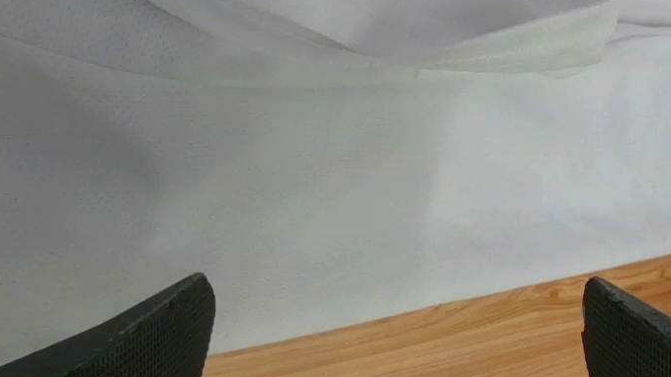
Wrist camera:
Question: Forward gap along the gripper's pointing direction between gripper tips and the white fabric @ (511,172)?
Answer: 8.7 cm

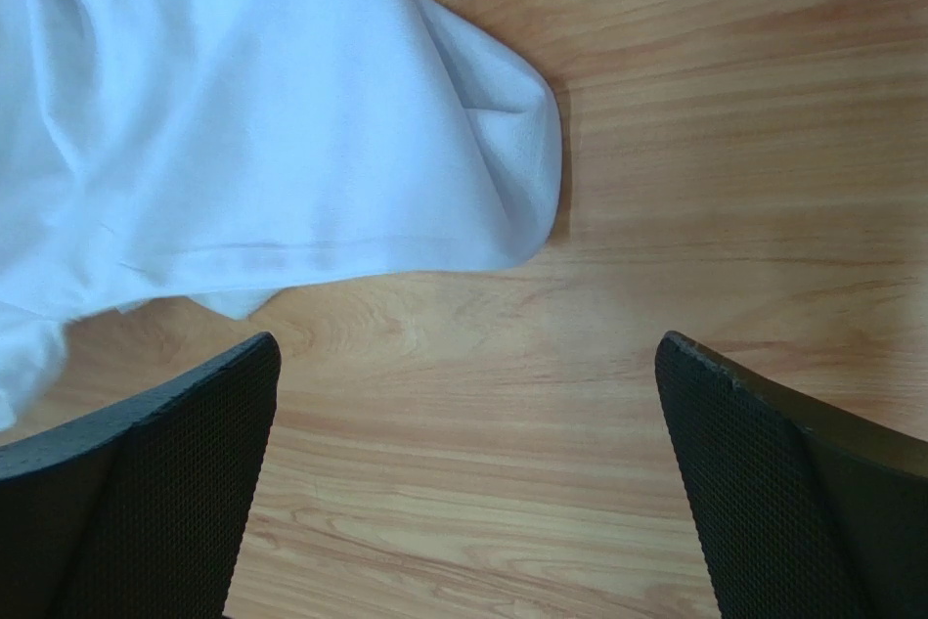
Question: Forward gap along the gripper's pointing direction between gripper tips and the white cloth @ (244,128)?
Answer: 12.1 cm

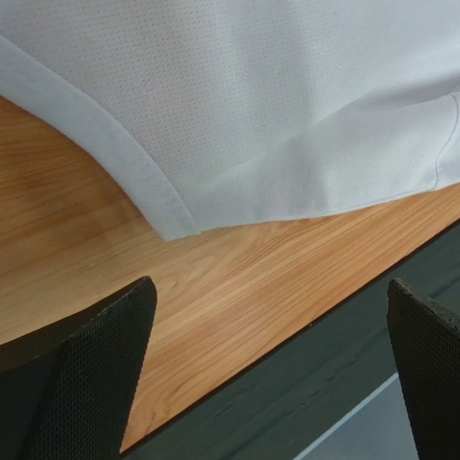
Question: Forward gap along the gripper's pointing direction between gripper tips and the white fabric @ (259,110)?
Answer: 6.3 cm

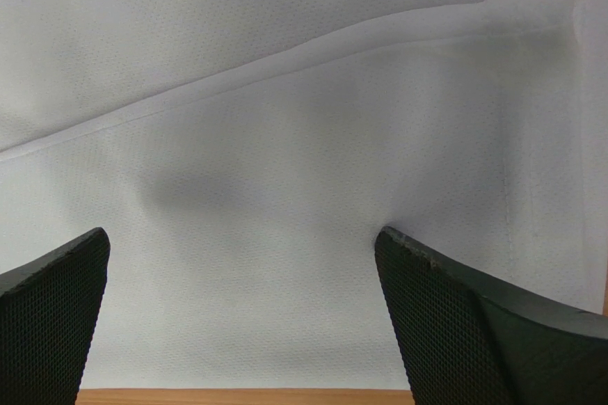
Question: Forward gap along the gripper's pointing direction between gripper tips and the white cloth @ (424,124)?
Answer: 1.7 cm

